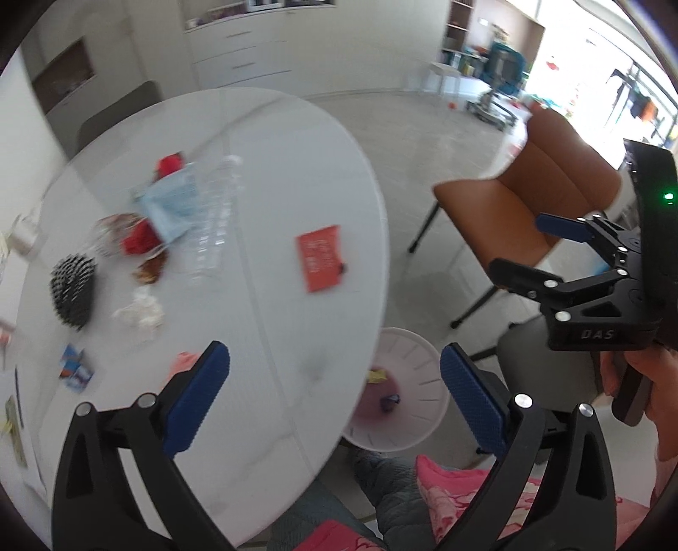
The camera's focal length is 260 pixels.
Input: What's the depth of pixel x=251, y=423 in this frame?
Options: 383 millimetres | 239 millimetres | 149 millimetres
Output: 239 millimetres
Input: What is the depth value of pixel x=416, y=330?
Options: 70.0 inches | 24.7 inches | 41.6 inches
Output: 41.6 inches
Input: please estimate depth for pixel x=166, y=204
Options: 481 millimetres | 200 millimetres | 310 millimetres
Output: 310 millimetres
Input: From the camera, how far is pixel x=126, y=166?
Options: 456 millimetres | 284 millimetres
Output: 456 millimetres
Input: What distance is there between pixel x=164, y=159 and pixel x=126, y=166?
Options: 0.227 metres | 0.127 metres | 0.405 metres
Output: 0.227 metres
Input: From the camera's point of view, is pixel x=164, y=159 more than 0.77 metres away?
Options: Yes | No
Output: No
